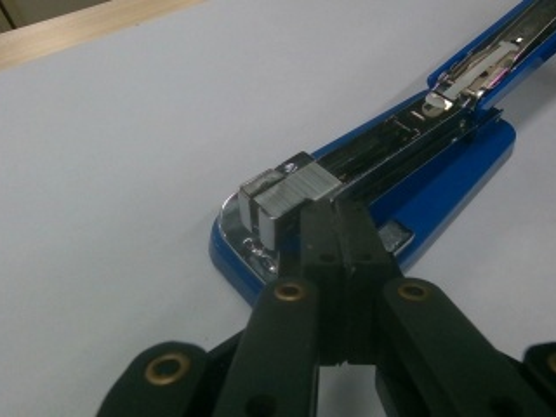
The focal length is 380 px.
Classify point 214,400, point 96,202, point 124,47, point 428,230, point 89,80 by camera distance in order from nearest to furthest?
point 214,400 → point 428,230 → point 96,202 → point 89,80 → point 124,47

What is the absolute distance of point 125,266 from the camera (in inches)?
5.27

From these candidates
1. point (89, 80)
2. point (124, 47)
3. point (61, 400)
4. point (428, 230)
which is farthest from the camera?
point (124, 47)

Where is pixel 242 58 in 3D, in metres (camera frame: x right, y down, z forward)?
(-0.020, -0.087, 0.219)

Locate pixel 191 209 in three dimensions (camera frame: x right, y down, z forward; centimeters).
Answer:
(-3.3, 0.0, 14.9)

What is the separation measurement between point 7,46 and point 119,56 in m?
0.118

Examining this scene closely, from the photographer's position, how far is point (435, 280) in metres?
0.127

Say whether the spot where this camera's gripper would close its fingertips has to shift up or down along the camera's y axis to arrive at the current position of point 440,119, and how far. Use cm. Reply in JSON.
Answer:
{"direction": "up", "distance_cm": 4.0}

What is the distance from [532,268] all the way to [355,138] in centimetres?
7.8

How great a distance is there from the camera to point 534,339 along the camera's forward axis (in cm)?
11.3

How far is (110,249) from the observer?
13.9 cm

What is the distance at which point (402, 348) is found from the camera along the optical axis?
0.199ft

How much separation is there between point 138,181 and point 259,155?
0.052 m

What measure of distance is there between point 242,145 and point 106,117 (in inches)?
2.77

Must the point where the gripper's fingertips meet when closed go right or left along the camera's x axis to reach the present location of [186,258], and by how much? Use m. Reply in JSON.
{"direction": "left", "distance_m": 0.047}

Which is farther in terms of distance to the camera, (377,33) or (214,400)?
(377,33)

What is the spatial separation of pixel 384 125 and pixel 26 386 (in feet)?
0.447

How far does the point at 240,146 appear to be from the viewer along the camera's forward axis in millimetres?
171

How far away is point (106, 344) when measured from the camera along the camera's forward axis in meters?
0.117

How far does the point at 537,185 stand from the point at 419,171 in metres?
0.062

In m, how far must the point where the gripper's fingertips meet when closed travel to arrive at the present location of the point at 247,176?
0.058

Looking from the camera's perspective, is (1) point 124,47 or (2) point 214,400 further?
(1) point 124,47

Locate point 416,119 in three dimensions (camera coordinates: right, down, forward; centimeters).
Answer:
(5.0, -3.2, 13.3)

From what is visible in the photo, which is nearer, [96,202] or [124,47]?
[96,202]

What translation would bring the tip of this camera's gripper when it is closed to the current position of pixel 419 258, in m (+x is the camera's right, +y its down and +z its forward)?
(0.036, 0.010, 0.018)

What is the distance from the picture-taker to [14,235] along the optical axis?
144 mm

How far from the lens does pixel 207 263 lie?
0.438 ft
